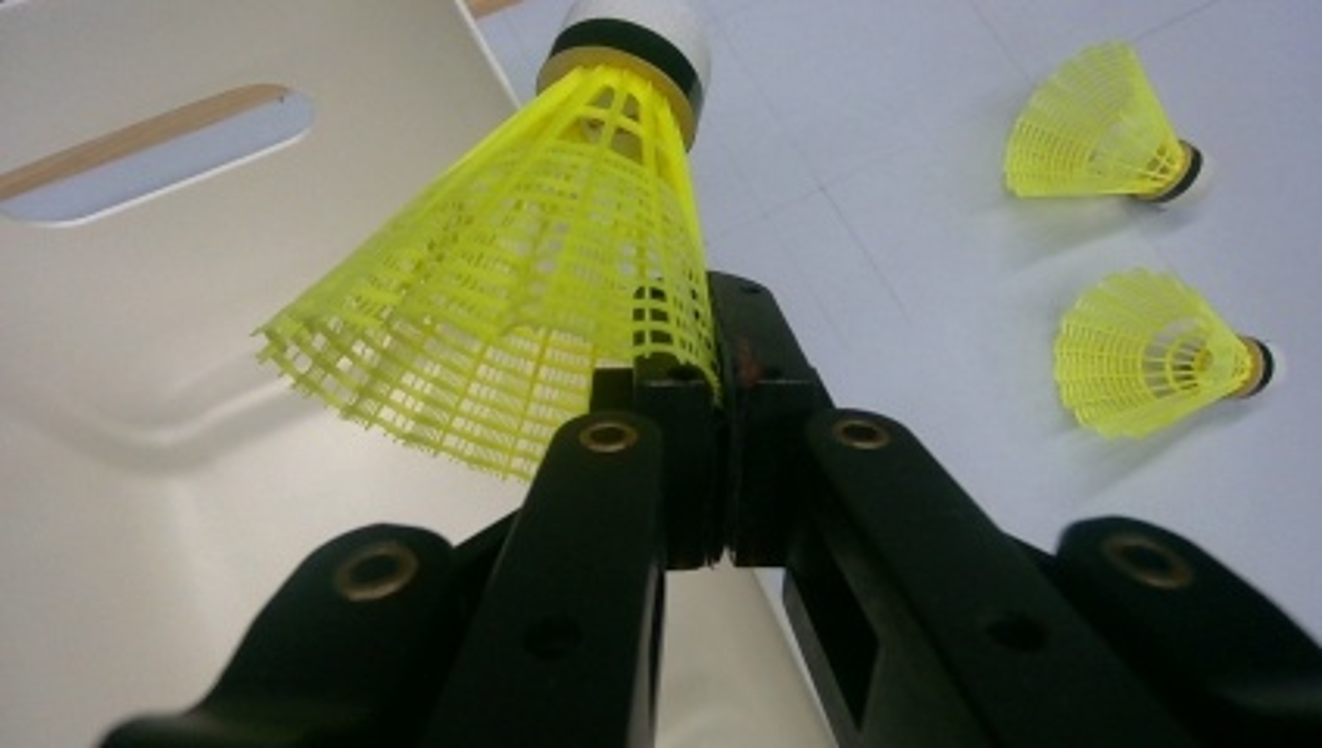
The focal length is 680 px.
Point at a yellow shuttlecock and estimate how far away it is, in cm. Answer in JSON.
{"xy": [1095, 144], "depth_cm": 28.3}
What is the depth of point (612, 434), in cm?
8.0
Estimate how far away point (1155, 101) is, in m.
0.267
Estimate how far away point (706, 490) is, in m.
0.086
